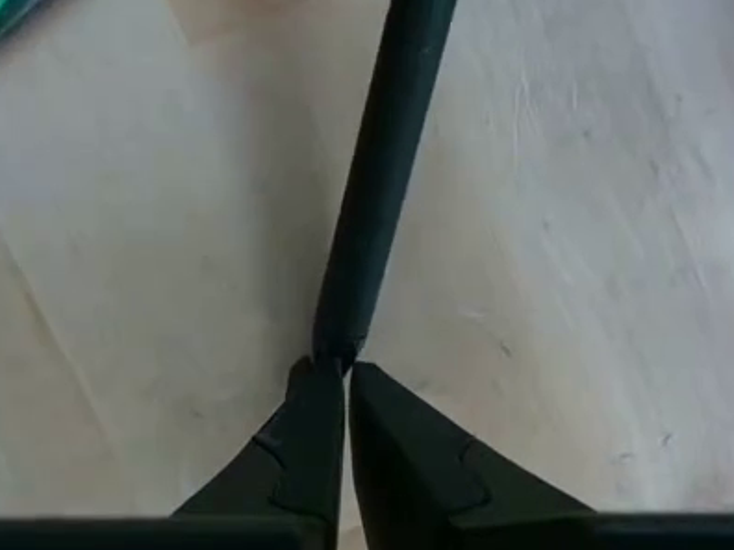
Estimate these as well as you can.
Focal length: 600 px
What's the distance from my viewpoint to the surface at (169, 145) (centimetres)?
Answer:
10.4
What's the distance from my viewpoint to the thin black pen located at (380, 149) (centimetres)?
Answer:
10.1
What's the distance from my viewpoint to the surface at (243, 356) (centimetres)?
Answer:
10.8
